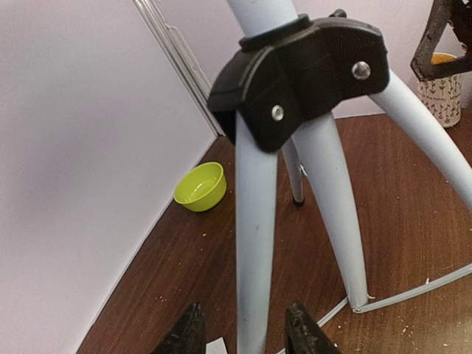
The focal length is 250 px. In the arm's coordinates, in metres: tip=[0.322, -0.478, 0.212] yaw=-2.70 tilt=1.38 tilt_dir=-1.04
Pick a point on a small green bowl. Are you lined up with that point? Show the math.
Small green bowl: pixel (207, 180)
Going straight down, the gripper lands at: (245, 313)
Gap right in the image ~ -0.162 m
Gap up in the image ~ 0.385 m
Image right, in the arm's axes = (cos(yaw), sin(yaw)) = (cos(-2.70), sin(-2.70)) = (-0.904, -0.427)
Image up, in the arm's axes = (-sin(yaw), cos(yaw)) = (0.427, -0.904)
Move = gap right * image right + gap up * image up = -0.162 * (-0.904, -0.427) + 0.385 * (0.427, -0.904) = (0.311, -0.279) m
Target = tip + move = (0.322, -0.478) + (0.311, -0.279) = (0.633, -0.757) m
Length of the move = sqrt(0.311**2 + (-0.279)**2) = 0.418 m
Lined up (within 0.02 m)? 0.418 >= 0.02, so no
